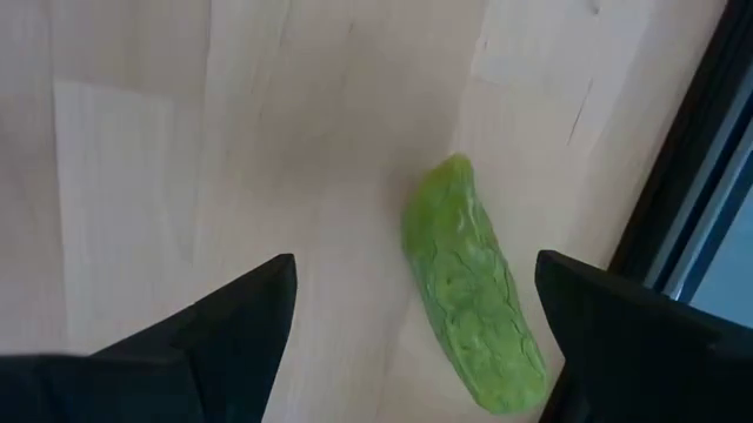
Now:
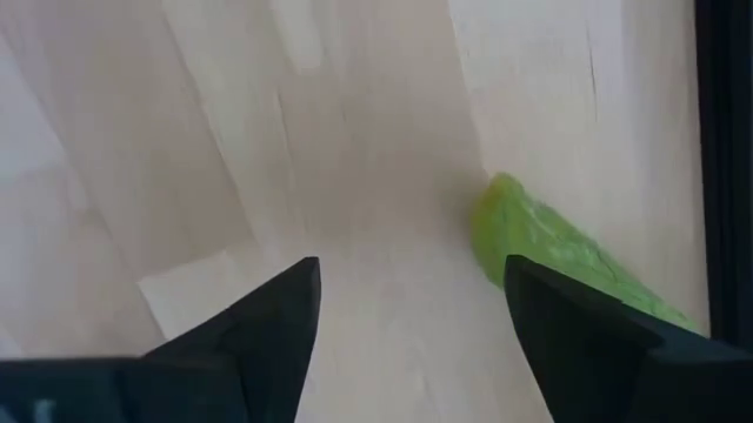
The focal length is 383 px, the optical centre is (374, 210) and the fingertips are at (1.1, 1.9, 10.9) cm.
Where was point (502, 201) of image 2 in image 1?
[451, 177]
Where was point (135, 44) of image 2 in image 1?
out of view
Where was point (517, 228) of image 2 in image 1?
[450, 211]
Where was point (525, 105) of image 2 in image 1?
[510, 114]
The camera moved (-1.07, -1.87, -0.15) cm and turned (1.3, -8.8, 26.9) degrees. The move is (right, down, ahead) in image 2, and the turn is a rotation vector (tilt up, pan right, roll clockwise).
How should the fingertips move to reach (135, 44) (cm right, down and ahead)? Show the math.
Match in image 1: out of view, so can't triangulate
Depth by eye: about 12.3 cm
Right of the camera = (x - centre x) * depth / focal length = (135 - 374) * 12.3 / 383 = -7.7 cm
Down from the camera = (y - centre y) * depth / focal length = (44 - 210) * 12.3 / 383 = -5.3 cm
From the fingertips = (right, down, depth) - fingertips = (-7.7, -5.3, 12.3) - (1.1, 1.9, 10.9) = (-8.8, -7.2, 1.4) cm
Between the fingers? no
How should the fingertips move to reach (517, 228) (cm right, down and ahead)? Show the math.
Match in image 1: (450, 211)
Lens distortion: small
Corrected for the turn = (450, 211) rotated by (-1.3, 8.8, -26.9) degrees = (505, 170)
Shift in y = 170 - 228 = -58 px
Pixels from centre = 170 - 210 = -40 px
Depth = (focal length * move down - pixels from centre * move ahead) / shift = (383 * (-1.87) - (-40) * (-0.15)) / (-58) = (-716.21 - 6) / (-58) = -722.21 / (-58) = 12.5 cm
Right of the camera = (x - centre x) * depth / focal length = (517 - 374) * 12.5 / 383 = 4.7 cm
Down from the camera = (y - centre y) * depth / focal length = (228 - 210) * 12.5 / 383 = 0.6 cm
From the fingertips = (right, down, depth) - fingertips = (4.7, 0.6, 12.5) - (1.1, 1.9, 10.9) = (3.6, -1.3, 1.6) cm
Between the fingers? no
